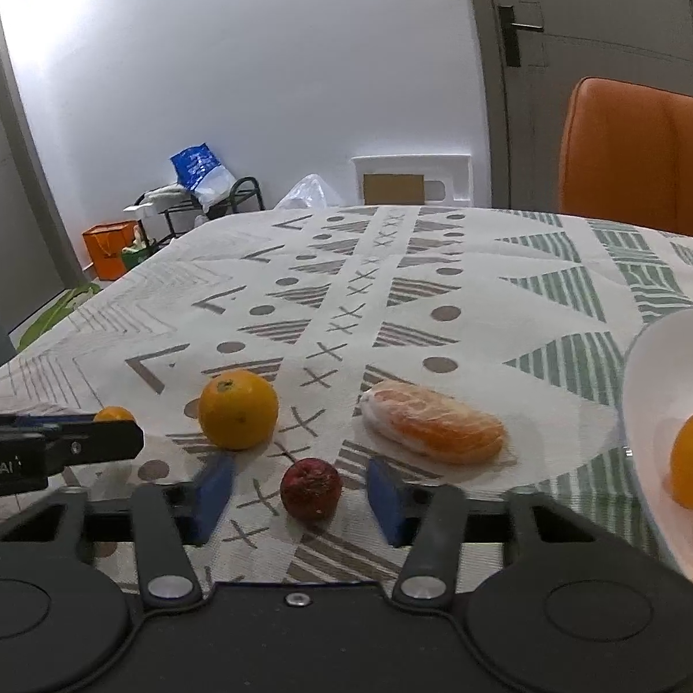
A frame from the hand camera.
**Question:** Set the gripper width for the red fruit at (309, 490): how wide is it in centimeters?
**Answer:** 2.4

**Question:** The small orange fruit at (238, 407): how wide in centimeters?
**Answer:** 3.8

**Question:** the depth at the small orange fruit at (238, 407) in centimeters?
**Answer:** 19.6

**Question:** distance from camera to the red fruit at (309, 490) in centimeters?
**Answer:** 16.2

